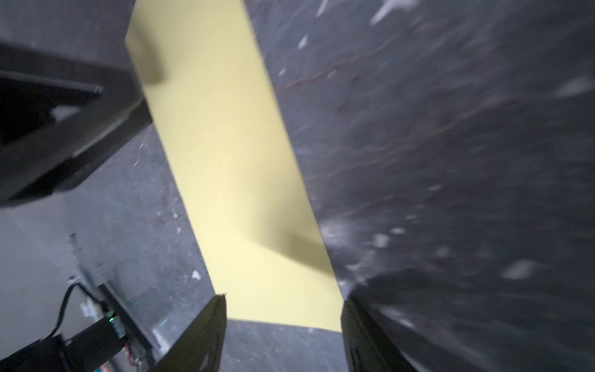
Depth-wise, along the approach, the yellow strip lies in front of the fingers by 0.070 m.
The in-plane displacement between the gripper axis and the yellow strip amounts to 0.048 m left and 0.101 m up.
